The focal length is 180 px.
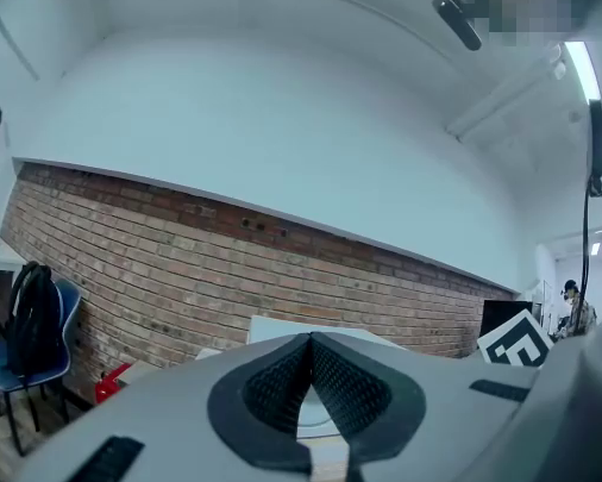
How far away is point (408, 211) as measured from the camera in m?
0.999

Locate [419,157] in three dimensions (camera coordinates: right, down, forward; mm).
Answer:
(884, -635, 1142)

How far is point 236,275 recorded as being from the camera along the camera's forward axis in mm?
821

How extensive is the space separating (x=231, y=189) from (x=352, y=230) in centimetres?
60.2

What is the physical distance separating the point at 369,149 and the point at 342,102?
0.403 meters

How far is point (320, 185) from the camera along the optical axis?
2.863 ft

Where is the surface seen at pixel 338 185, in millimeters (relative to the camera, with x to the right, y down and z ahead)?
(193, -291, 900)

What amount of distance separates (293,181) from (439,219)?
1040 mm

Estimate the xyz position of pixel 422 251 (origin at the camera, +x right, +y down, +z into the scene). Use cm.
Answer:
(74.5, 6.1, 97.1)

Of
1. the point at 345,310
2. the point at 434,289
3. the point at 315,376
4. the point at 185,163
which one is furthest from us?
the point at 434,289

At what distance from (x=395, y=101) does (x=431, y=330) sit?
6.129 feet

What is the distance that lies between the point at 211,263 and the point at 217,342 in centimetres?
37.7

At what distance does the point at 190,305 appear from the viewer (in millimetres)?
742

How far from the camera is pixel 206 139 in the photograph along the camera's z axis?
0.774 m

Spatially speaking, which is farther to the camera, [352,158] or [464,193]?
[464,193]

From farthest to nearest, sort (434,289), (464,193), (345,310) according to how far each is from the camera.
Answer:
(464,193) > (434,289) > (345,310)

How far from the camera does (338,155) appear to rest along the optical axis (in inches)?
36.98

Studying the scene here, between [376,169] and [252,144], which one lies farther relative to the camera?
[376,169]

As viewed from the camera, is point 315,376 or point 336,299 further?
point 336,299

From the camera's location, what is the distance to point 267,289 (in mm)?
841

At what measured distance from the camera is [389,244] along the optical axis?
91.4 cm

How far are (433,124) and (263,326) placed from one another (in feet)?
7.045

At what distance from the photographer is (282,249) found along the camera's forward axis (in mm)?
900
